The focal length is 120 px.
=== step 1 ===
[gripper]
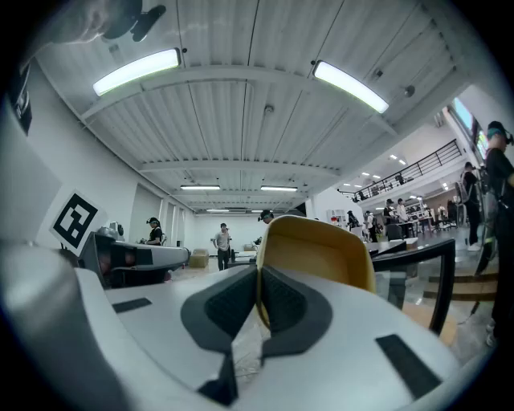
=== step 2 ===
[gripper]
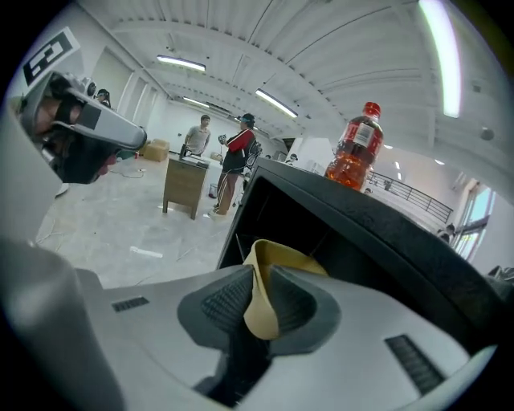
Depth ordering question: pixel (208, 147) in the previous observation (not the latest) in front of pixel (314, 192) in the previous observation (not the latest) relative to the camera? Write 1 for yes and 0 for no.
1

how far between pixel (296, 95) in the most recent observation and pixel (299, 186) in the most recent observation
around 3.25 m

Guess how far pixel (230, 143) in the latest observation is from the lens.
around 1.46 m

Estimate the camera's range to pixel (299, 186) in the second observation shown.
around 0.13 m

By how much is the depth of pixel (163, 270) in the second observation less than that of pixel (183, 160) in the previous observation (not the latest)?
1.68 m

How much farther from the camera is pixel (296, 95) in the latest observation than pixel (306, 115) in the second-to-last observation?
0.53 m

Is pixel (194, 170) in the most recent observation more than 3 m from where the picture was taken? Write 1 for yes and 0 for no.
0

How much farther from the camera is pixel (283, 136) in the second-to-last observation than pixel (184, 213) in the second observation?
0.42 m

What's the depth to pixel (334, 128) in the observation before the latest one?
around 1.78 m

